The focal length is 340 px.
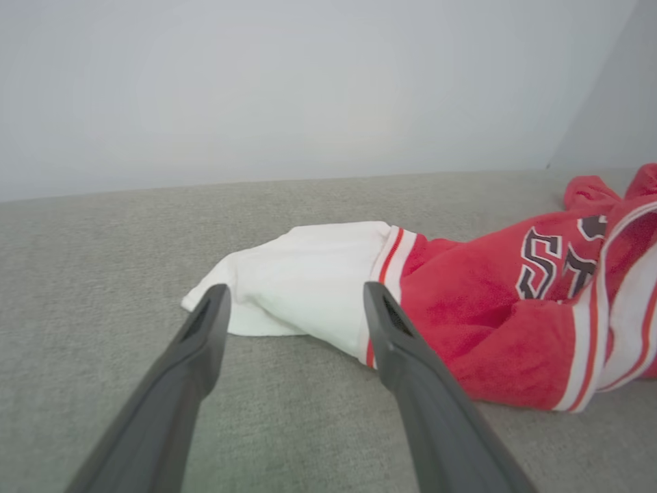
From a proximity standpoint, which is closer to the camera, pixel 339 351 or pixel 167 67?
pixel 339 351

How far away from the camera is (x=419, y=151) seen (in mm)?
519

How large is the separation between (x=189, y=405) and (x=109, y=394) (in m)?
0.122

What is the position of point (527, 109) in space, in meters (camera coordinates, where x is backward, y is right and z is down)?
(-0.541, 0.313, -0.216)

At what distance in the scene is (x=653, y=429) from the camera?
0.570 feet

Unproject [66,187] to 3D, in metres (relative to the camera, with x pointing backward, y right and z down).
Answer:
(-0.379, -0.321, -0.072)

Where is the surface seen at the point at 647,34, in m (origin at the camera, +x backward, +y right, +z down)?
(-0.547, 0.526, -0.348)

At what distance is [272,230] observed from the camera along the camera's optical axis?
257 mm

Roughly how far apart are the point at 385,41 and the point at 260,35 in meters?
0.151

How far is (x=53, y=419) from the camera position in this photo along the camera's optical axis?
0.143m

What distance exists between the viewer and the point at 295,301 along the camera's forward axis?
18.1 centimetres

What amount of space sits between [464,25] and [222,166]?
1.163 ft

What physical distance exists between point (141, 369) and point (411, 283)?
0.494ft

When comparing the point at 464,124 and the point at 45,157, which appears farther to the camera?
the point at 464,124

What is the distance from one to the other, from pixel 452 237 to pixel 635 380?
13.4 cm

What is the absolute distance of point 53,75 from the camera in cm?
30.5

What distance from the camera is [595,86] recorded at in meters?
0.573

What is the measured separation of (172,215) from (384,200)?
7.14 inches

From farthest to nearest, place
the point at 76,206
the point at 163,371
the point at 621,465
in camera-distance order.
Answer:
the point at 76,206 → the point at 621,465 → the point at 163,371

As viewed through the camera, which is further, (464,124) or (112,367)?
(464,124)

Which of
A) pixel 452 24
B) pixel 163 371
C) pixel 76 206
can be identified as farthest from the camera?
pixel 452 24

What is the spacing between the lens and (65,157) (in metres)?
0.358

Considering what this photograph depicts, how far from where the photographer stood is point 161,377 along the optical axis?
0.066 meters
